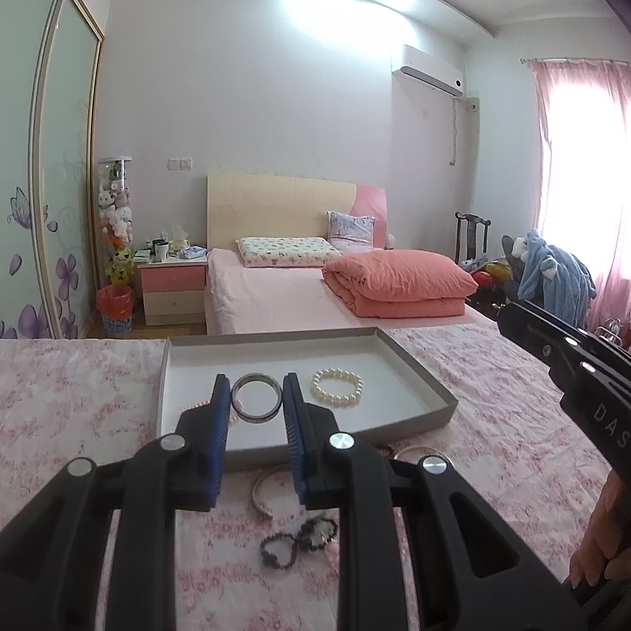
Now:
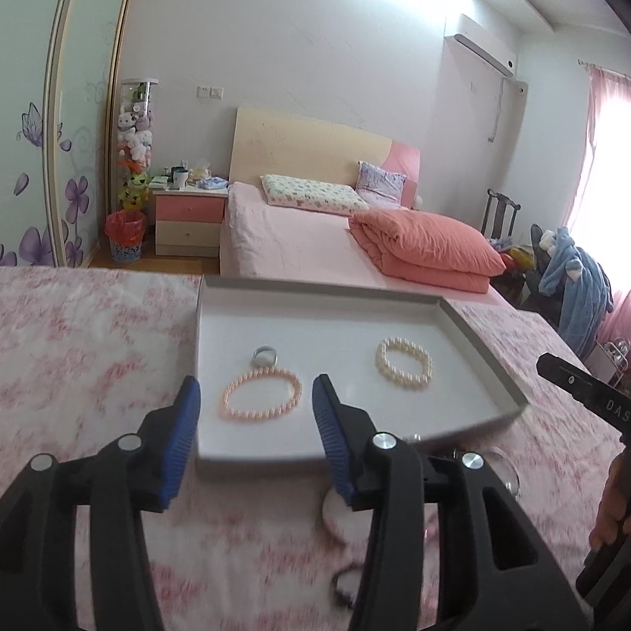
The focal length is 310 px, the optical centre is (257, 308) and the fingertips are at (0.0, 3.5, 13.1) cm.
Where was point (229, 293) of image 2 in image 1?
[189, 348]
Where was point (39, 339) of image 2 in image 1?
[48, 391]
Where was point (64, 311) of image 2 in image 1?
[66, 371]
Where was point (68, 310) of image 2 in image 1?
[69, 370]
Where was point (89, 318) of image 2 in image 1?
[85, 374]
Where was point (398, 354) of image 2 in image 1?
[332, 380]
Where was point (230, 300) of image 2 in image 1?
[191, 353]
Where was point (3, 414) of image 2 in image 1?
[25, 442]
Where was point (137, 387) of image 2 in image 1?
[122, 419]
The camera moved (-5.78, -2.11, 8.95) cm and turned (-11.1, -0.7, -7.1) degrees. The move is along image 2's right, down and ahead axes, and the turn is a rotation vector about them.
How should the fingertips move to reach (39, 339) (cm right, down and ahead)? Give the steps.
Same point in image 1: (48, 391)
Lens distortion: too large to triangulate
Estimated depth: about 24.6 cm
Right of the camera: about -21.3 cm
Down from the camera: about 3.0 cm
From the fingertips = (right, down, depth) - fingertips = (-21.3, 3.0, 24.6) - (0.0, 3.5, 13.1) = (-21.3, -0.5, 11.5) cm
Between the fingers? no
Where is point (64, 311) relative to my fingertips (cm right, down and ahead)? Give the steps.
Same point in image 1: (66, 371)
Lens distortion: too large to triangulate
Estimated depth: about 28.6 cm
Right of the camera: about -20.7 cm
Down from the camera: about 0.4 cm
From the fingertips = (right, down, depth) - fingertips = (-20.7, 0.4, 28.6) - (0.0, 3.5, 13.1) = (-20.7, -3.1, 15.5) cm
Between the fingers? no
